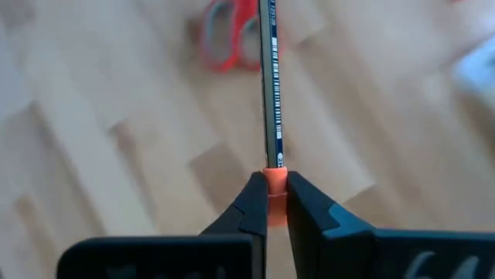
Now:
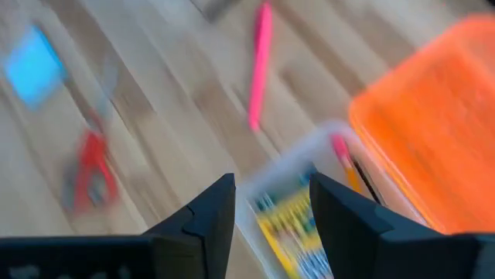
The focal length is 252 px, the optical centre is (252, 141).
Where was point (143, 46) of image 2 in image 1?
out of view
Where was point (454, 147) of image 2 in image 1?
out of view
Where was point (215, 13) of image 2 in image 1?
out of view
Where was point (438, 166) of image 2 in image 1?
out of view
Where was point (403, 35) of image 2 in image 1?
out of view
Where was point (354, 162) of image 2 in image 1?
out of view
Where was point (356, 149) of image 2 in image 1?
out of view
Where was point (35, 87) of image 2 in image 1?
out of view
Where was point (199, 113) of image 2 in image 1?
out of view
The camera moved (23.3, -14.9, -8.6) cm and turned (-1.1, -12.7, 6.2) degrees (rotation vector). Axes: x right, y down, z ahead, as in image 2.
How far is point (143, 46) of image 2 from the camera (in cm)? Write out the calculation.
Same point in image 1: out of view, so can't triangulate
Estimated depth: about 30.8 cm
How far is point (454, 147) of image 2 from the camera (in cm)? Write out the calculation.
Same point in image 1: out of view, so can't triangulate
Estimated depth: about 22.5 cm
